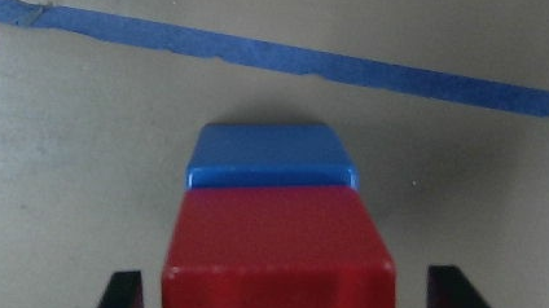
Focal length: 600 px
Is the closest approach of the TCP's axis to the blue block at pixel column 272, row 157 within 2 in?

yes

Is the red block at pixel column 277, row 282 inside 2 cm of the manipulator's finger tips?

no

